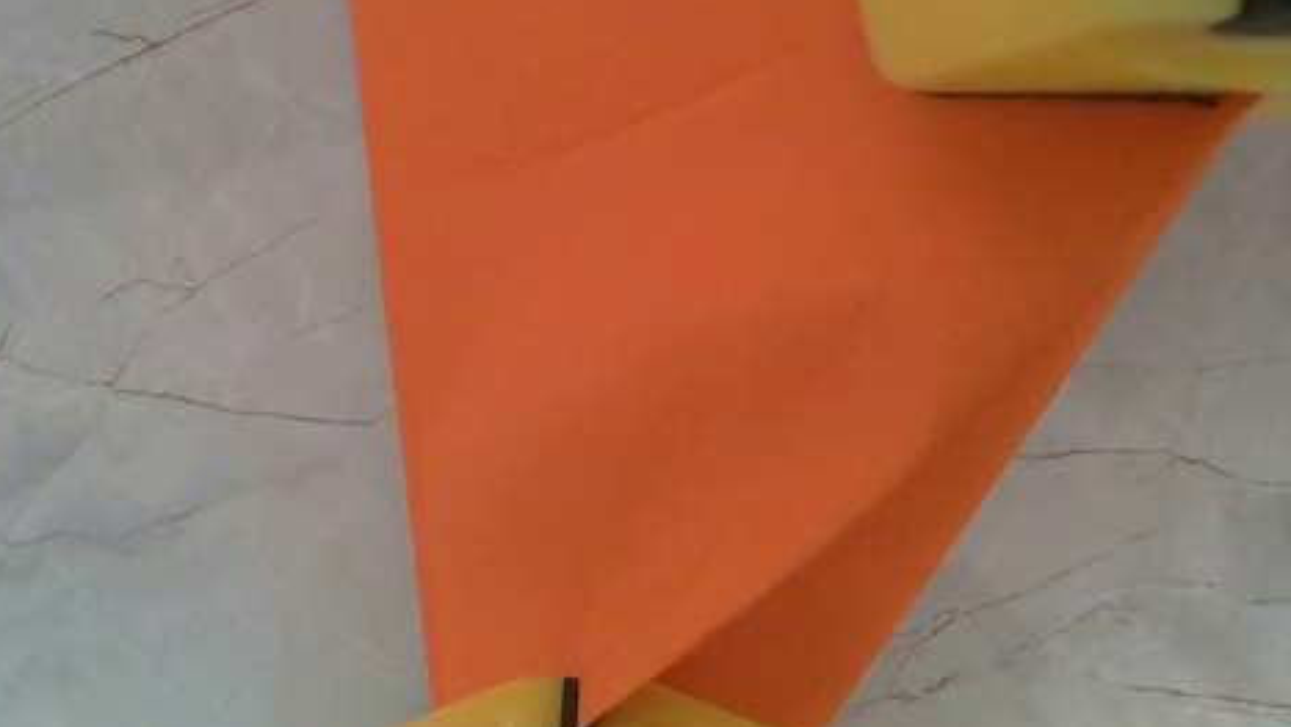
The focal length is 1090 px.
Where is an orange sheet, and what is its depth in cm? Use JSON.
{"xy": [739, 308], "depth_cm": 11.4}
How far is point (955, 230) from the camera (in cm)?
11.3
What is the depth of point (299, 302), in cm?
12.2
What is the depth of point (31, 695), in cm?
12.2
